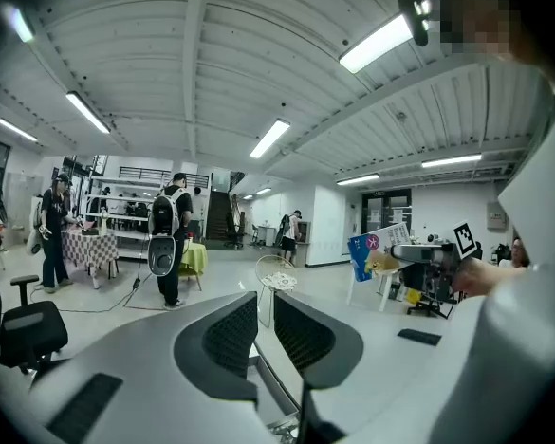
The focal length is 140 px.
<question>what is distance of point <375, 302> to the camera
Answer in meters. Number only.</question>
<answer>2.04</answer>
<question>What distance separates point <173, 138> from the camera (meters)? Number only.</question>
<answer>2.49</answer>
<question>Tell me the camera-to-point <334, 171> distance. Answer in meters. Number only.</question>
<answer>3.92</answer>
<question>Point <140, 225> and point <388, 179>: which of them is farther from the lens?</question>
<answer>point <388, 179></answer>
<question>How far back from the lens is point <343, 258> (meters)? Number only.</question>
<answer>4.66</answer>
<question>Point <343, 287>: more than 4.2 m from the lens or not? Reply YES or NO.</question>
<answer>NO</answer>
